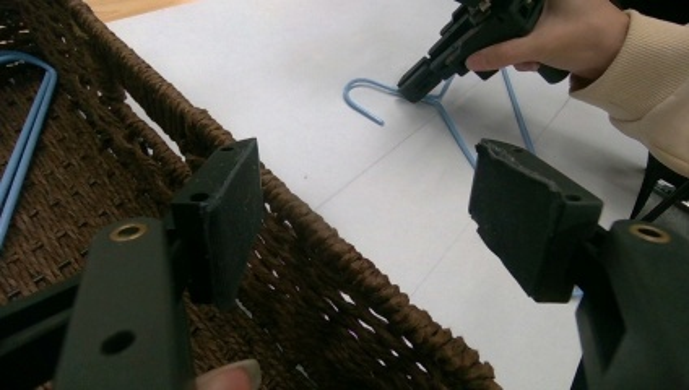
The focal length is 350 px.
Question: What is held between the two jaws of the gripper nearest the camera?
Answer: Nothing, the jaws are open and empty.

Question: Between the surface at (244, 236) and the basket seen at (325, 244), how far is it? Tell me briefly.
Answer: 29 mm

Question: Can you estimate how far the surface at (303, 281) is from the surface at (234, 207)? Tell me briefly.
Answer: Estimated: 59 mm.

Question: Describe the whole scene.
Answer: A brown woven basket fills the left and lower part of the view, with something blue inside it, next to a white tabletop. On the table, a person in a cream sleeve is using a black handheld tool on a blue hanger. The two black jaws of another gripper frame the view in the foreground.

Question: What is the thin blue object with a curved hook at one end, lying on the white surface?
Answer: It is a blue clothes hanger.

